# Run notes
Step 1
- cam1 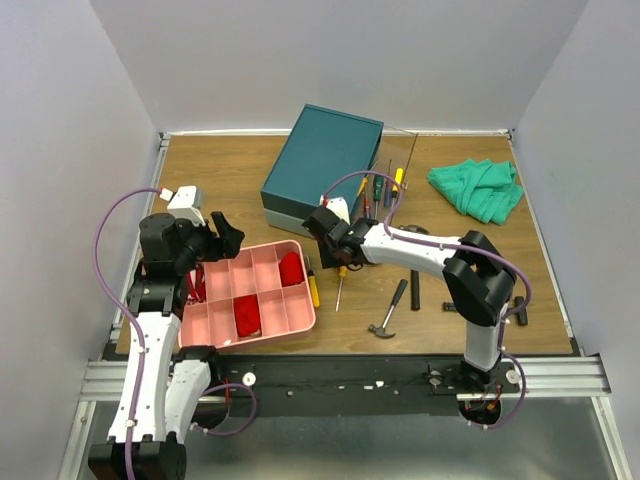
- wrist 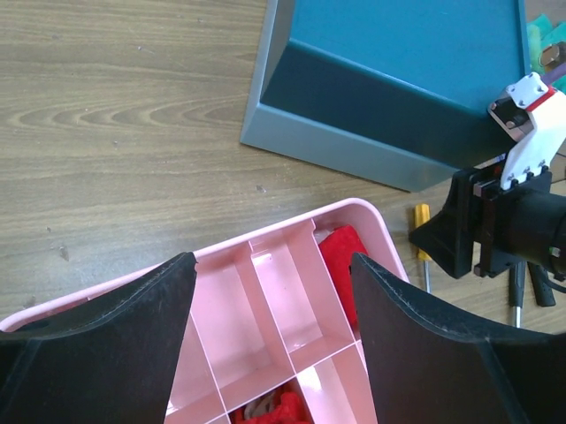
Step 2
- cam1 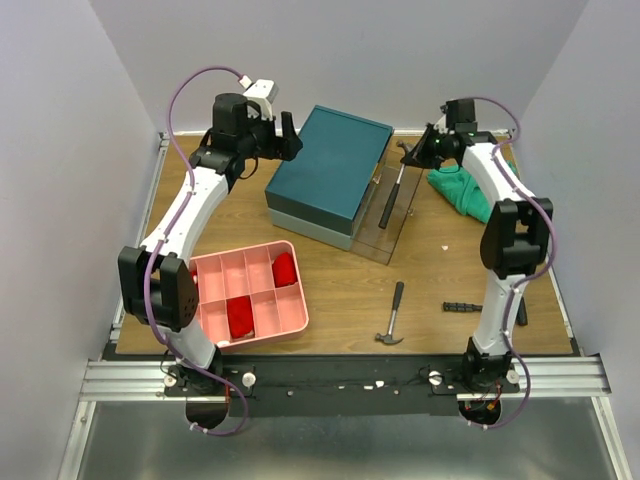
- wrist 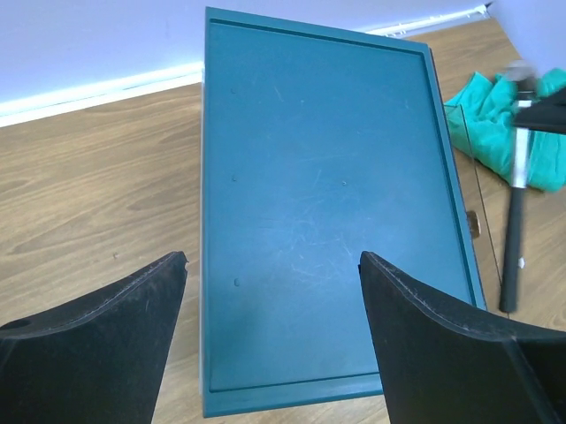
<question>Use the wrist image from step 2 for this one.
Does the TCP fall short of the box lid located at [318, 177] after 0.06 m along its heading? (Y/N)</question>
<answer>Y.</answer>
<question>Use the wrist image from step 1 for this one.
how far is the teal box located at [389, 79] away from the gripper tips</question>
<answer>0.184 m.</answer>
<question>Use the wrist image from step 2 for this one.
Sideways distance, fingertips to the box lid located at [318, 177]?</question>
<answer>0.034 m to the right.</answer>
